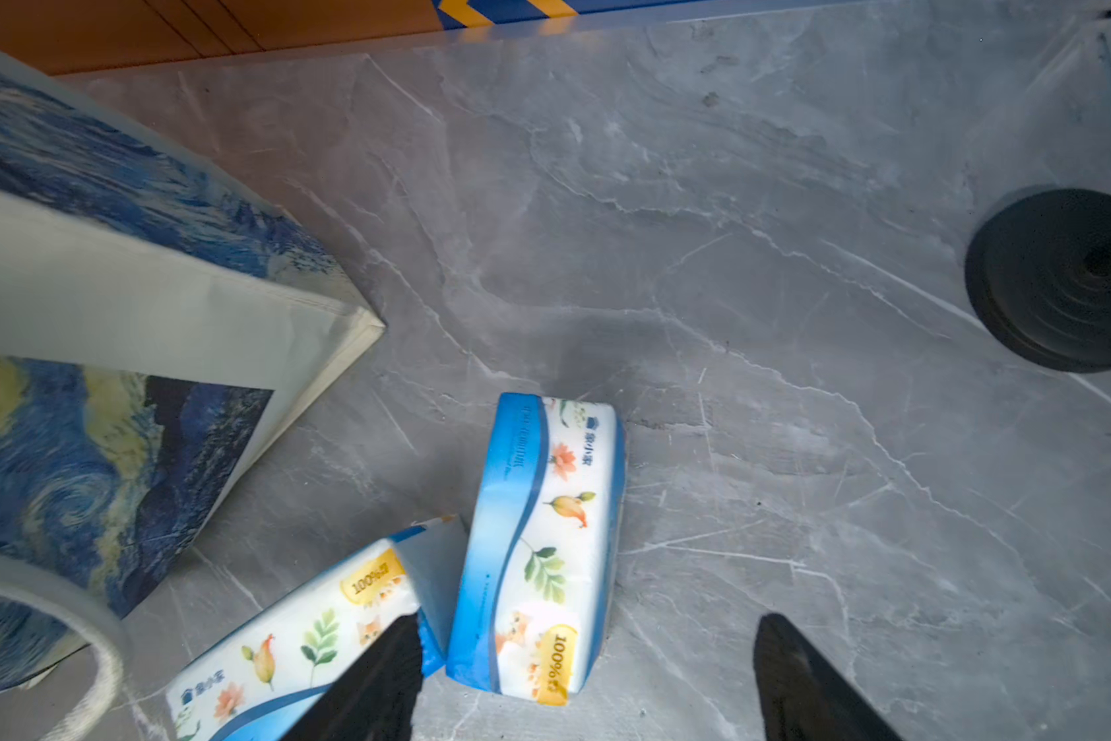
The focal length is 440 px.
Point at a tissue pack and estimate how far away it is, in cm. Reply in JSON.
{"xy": [530, 619], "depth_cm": 20.7}
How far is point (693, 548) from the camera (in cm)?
28.9
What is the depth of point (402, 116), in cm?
40.3
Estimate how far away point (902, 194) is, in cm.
32.1
